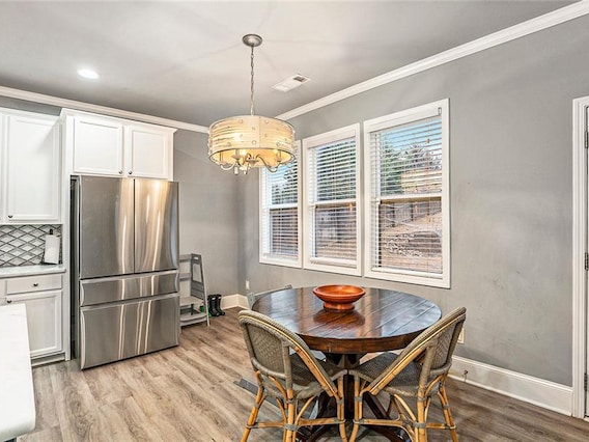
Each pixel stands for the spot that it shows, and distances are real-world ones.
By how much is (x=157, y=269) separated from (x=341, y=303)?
7.38ft

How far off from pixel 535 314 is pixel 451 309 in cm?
60

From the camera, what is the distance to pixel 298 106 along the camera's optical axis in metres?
4.24

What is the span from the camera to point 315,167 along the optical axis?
417 cm

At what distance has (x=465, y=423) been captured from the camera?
2.23 m

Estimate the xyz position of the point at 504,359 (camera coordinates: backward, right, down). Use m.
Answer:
(-2.62, 1.61, 1.06)

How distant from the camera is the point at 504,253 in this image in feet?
8.59

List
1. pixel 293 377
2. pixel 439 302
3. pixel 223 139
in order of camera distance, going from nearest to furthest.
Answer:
1. pixel 293 377
2. pixel 223 139
3. pixel 439 302

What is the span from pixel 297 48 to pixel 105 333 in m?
3.13

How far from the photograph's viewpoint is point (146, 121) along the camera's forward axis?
14.7 ft

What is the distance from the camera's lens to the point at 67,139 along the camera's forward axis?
3.30 meters

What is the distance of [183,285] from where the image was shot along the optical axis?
15.8ft

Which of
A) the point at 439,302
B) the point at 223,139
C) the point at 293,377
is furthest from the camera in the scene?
the point at 439,302

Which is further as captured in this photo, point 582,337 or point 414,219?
point 414,219

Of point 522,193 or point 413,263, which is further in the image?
point 413,263

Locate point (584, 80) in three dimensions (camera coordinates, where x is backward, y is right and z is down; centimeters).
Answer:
(-228, 193, -94)

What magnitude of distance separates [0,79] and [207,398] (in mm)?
3547

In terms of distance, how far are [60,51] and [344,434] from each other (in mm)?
3471

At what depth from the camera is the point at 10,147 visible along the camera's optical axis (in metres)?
3.26

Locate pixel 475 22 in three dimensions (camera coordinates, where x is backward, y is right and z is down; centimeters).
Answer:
(-247, 131, -144)

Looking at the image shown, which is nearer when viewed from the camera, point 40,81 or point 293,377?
point 293,377

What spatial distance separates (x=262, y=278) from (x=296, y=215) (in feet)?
3.63

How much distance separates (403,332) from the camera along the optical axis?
5.78 feet
